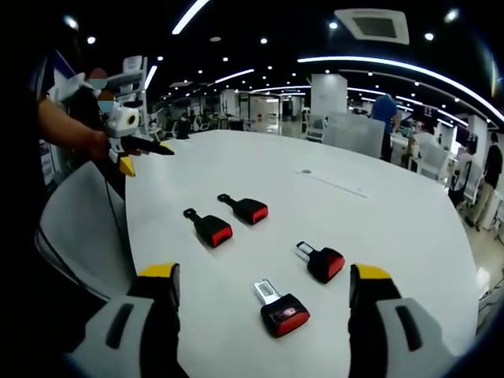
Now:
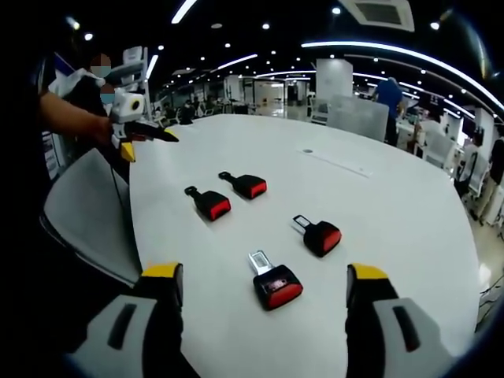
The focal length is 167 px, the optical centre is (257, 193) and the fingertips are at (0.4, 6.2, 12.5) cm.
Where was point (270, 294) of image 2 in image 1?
[279, 323]
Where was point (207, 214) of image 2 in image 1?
[208, 240]
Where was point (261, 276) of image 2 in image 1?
[269, 305]
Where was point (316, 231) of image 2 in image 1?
[320, 258]
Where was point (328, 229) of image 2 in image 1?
[332, 256]
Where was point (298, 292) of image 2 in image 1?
[305, 319]
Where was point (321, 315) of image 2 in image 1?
[327, 339]
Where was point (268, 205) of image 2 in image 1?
[270, 231]
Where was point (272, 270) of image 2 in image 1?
[279, 299]
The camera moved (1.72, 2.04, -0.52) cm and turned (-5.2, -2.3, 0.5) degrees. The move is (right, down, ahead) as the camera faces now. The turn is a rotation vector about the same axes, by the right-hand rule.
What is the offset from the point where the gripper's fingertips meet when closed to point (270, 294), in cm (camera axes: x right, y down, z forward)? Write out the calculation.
Same point in image 1: (279, 323)
Lens distortion: too large to triangulate
Depth ≈ 16.0 cm
Right of the camera ≈ 1.4 cm
Down from the camera ≈ 11.2 cm
Offset = (right, down, depth) − fingertips = (1.4, 11.2, 16.0) − (0.4, 6.2, 12.5) = (1.0, 5.0, 3.5) cm
Between the fingers? no
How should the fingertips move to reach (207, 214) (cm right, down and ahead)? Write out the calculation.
Same point in image 1: (208, 240)
Lens distortion: too large to triangulate
Depth ≈ 30.0 cm
Right of the camera ≈ -9.4 cm
Down from the camera ≈ 4.0 cm
Offset = (right, down, depth) − fingertips = (-9.4, 4.0, 30.0) − (0.4, 6.2, 12.5) = (-9.8, -2.2, 17.5) cm
Between the fingers? no
